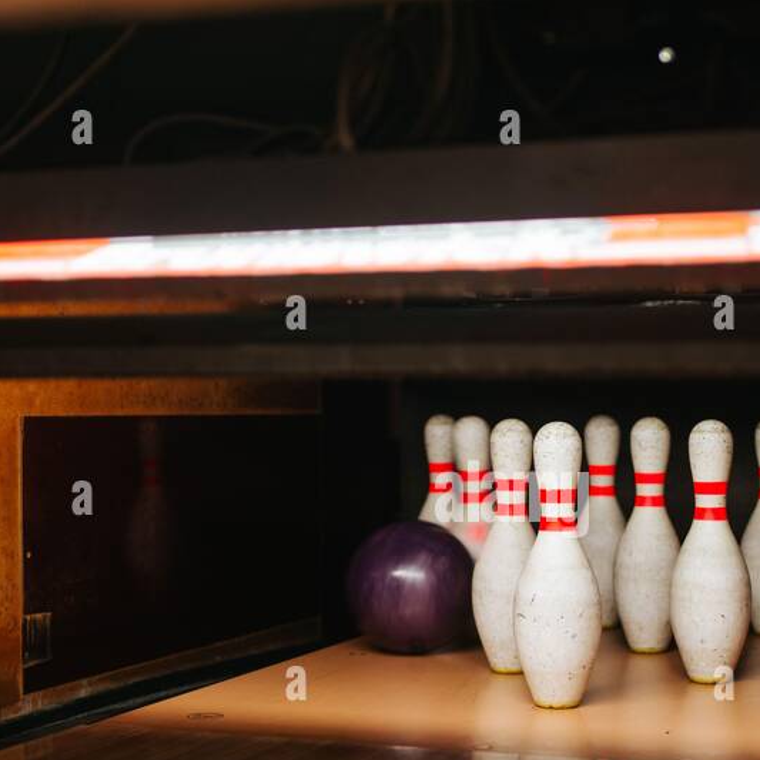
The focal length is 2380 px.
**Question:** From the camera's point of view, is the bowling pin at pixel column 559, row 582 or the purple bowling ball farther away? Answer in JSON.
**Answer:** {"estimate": "purple bowling ball"}

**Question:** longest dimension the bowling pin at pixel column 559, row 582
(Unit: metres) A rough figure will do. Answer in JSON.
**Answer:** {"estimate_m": 0.4}

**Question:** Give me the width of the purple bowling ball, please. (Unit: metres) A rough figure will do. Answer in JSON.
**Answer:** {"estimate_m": 0.2}

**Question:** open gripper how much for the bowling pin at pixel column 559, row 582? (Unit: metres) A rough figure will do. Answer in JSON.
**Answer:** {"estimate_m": 0.1}

